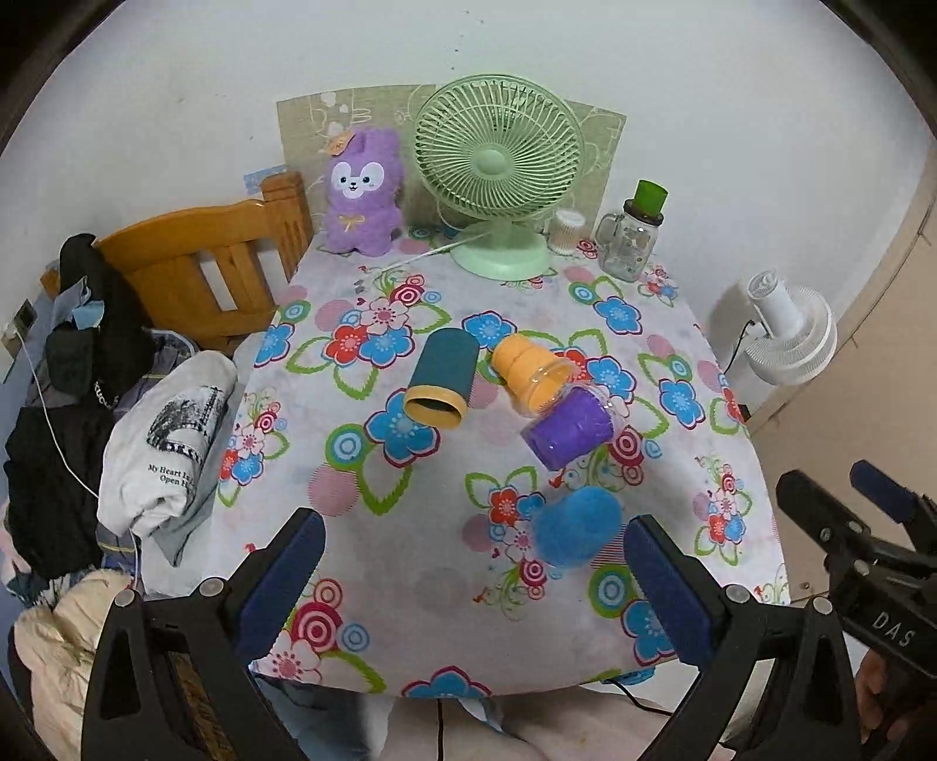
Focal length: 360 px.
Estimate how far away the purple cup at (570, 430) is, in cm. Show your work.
True size ≈ 6.0 cm
Edge pixels: (551, 408), (589, 452)
Size in pixels = √((589 − 551)² + (452 − 408)²) = 58 px
Depth = focal length × true size ÷ size in pixels = 360 × 6.0 ÷ 58 = 37.2 cm
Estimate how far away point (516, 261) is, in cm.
54.9
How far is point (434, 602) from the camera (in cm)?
29.5
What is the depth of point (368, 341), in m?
0.457
